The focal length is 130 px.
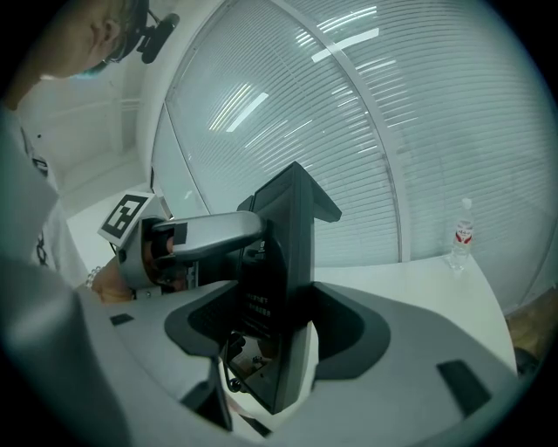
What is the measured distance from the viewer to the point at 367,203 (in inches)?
16.51

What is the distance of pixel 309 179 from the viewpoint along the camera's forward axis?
12.4cm

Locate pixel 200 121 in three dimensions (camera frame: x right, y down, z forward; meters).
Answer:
(-0.477, -0.603, 0.620)

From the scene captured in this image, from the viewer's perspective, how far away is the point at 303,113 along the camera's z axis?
38.5cm

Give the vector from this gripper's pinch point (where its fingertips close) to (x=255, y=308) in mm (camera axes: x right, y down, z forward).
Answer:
(-15, 26, -1)

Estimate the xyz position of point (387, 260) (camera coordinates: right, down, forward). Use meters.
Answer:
(0.457, 0.168, 0.453)

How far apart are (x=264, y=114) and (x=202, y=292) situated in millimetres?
607

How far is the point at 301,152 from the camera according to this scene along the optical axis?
0.458 meters

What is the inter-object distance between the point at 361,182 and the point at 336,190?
9.2 cm

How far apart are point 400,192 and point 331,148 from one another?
0.268 metres

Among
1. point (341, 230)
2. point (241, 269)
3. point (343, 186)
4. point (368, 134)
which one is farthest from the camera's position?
point (341, 230)

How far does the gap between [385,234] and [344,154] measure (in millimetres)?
336

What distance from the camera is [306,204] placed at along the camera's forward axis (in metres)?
0.113

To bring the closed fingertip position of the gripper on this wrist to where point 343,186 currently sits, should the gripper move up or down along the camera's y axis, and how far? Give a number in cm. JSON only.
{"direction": "up", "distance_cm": 17.6}

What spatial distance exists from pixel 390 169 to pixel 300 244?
1.415 ft

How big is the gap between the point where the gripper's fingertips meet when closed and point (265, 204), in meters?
0.073

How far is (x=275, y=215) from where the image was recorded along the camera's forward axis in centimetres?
11.7

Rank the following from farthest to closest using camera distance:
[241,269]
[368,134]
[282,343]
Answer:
[368,134], [241,269], [282,343]

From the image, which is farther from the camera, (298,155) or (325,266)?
(325,266)

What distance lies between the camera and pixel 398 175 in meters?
0.307

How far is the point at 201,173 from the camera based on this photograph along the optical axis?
2.686 ft

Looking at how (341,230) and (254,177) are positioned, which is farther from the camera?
(254,177)

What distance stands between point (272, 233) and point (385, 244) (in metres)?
0.546

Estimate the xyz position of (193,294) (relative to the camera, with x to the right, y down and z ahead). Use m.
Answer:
(-0.058, 0.050, 0.073)

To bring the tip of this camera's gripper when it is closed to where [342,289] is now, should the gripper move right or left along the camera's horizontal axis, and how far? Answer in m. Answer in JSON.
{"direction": "right", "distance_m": 0.053}

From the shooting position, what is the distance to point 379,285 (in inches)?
15.49

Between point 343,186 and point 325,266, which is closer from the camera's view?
point 343,186
